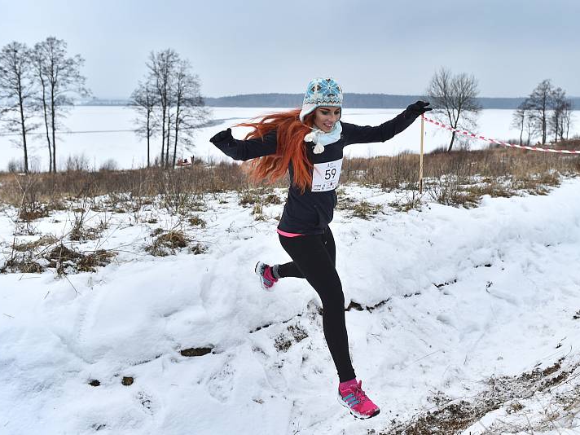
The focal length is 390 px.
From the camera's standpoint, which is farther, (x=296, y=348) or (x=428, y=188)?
(x=428, y=188)

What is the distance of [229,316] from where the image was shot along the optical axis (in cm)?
348

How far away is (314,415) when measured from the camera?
302cm

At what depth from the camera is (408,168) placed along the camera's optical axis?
9950mm

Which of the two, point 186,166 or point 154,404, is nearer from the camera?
point 154,404

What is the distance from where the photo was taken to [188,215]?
212 inches

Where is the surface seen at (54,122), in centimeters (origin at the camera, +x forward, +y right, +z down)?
(3541, -2149, -865)

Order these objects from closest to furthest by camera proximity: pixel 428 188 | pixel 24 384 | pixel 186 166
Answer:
pixel 24 384
pixel 428 188
pixel 186 166

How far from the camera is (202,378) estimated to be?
3.05 m

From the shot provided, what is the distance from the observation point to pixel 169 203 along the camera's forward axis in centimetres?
593

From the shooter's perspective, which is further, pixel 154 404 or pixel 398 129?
pixel 398 129

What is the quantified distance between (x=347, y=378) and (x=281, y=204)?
3.87 metres

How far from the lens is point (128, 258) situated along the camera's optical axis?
3.87m

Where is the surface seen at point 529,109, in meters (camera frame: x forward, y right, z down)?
(63.01, 38.69, -17.41)

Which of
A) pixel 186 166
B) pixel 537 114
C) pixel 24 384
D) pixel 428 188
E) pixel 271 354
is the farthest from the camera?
pixel 537 114

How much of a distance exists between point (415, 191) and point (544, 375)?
4616 millimetres

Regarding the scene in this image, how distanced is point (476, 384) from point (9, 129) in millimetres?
40442

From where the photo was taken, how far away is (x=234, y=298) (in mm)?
3621

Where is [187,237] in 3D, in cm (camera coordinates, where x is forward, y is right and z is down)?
(441, -116, 23)

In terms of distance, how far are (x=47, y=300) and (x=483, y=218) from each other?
5755 millimetres

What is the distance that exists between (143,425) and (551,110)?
264 feet

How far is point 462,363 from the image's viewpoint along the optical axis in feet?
12.1

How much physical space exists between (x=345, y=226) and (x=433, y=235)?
125 cm
